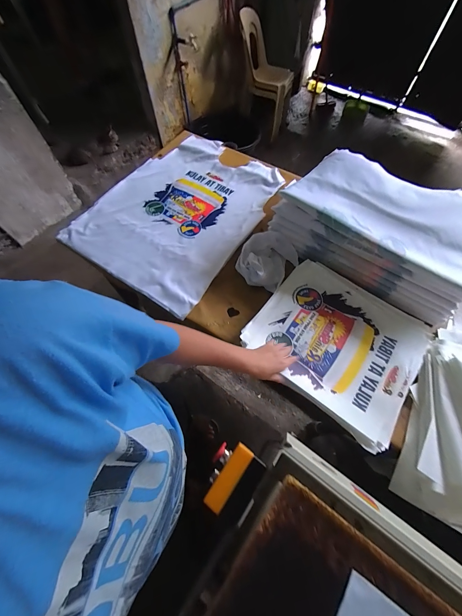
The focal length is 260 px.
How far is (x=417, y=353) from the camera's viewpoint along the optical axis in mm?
673

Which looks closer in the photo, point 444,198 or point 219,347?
point 219,347

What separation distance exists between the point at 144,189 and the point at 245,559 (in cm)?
107.3

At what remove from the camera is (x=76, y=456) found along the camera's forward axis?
0.560ft

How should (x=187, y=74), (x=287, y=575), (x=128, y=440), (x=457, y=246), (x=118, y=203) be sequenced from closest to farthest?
(x=128, y=440)
(x=287, y=575)
(x=457, y=246)
(x=118, y=203)
(x=187, y=74)

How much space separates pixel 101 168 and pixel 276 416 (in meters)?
2.126

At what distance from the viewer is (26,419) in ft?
0.466

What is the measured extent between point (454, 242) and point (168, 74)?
223.0cm

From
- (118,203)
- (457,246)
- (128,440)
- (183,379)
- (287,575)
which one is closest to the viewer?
(128,440)

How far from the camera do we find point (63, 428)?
160mm

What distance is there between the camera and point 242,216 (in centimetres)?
91.2

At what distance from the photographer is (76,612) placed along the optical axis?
183mm

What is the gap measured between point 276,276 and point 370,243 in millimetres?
266

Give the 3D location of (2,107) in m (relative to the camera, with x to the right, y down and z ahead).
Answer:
(-1.170, -1.029, 1.302)

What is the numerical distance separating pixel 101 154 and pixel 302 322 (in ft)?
7.260

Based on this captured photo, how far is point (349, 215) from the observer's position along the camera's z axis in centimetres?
73.2

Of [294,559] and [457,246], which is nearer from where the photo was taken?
[294,559]

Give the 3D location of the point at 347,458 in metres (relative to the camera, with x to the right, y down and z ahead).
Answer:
(0.488, 0.627, 1.088)

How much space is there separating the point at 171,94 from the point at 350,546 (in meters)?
2.777

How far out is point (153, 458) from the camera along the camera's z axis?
234 mm

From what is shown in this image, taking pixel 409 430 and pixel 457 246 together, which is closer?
pixel 409 430

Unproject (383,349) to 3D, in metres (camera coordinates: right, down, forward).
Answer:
(0.396, 0.107, 0.678)

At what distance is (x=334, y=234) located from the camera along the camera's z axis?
0.738 meters
